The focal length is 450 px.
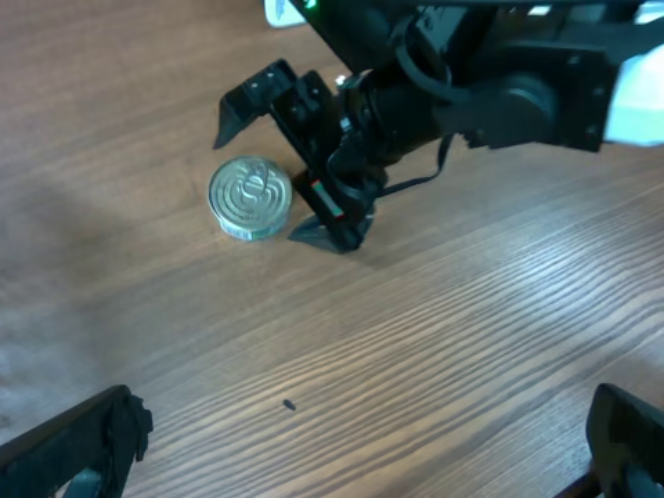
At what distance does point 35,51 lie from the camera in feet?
1.53

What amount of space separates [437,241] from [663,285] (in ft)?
0.89

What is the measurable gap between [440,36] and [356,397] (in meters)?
0.31

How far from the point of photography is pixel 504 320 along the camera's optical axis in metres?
0.45

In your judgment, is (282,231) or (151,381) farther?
(282,231)

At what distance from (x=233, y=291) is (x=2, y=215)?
21.4 cm

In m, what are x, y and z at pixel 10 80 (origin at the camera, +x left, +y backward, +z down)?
(0.310, -0.454, -0.163)

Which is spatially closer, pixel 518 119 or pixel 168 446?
pixel 518 119

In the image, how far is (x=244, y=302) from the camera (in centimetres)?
42.1

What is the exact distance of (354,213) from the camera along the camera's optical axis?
321 mm

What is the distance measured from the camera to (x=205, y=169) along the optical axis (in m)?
0.45

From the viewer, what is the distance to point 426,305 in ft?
1.44

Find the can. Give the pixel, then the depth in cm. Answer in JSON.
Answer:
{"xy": [251, 198], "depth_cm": 41.7}

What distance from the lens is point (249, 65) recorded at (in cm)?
49.0

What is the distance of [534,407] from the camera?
1.394ft

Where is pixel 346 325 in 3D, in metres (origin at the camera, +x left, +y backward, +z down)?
(-0.014, -0.426, 0.073)

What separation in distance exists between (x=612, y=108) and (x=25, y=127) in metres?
0.49
